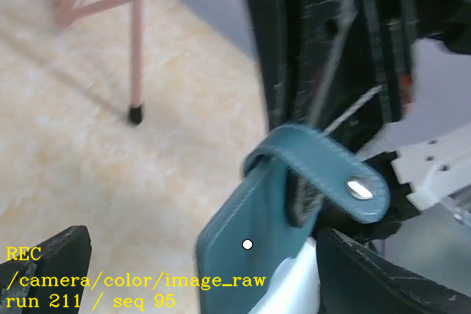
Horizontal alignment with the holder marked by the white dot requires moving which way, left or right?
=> I'm going with right.
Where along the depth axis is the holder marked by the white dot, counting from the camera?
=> Roughly 5.8 in.
